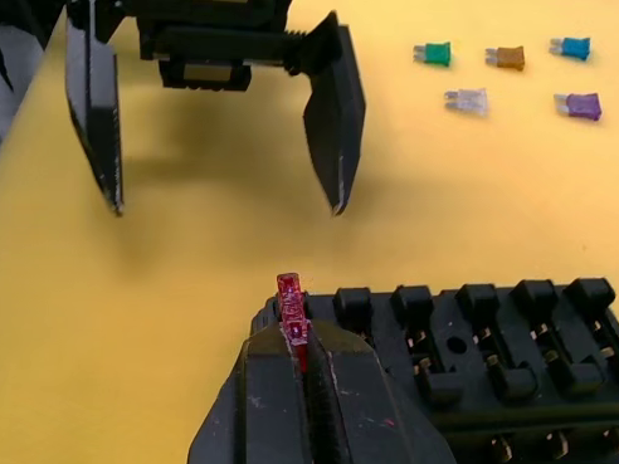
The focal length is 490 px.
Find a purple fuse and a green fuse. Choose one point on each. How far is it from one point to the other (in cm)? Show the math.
Purple fuse: pixel (575, 104), depth ≈ 25.4 cm
Green fuse: pixel (433, 52), depth ≈ 27.7 cm
Gap in the image plane ≈ 7.6 cm
Depth gap = 27.7 - 25.4 = 2.3 cm
Total distance = sqrt(gap in the image plane^2 + depth gap^2) = sqrt(7.6^2 + 2.3^2) = 7.9 cm
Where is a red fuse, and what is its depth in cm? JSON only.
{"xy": [291, 296], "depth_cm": 11.8}
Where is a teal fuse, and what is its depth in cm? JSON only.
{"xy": [573, 48], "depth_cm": 28.7}
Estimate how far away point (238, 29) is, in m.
0.19
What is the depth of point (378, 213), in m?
0.20
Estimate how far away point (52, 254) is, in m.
0.18
